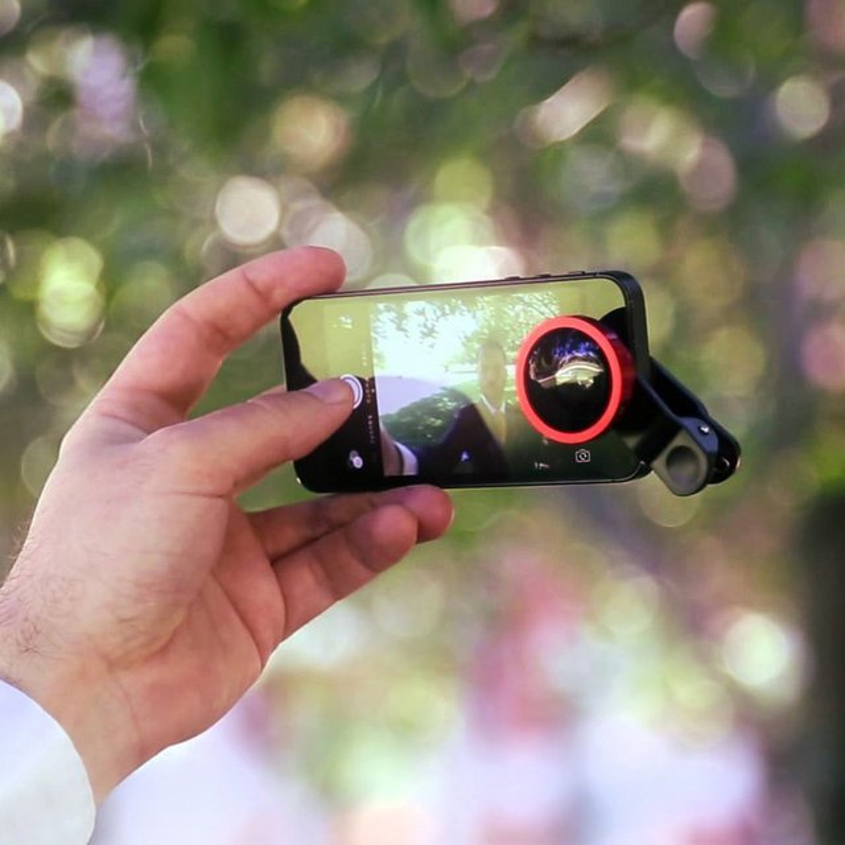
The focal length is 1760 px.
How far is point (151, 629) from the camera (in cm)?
48.0
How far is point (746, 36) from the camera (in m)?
0.665
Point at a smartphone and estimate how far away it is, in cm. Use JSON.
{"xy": [477, 382], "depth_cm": 52.1}
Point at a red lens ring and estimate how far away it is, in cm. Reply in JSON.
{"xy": [613, 363], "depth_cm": 46.8}
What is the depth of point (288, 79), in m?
0.680
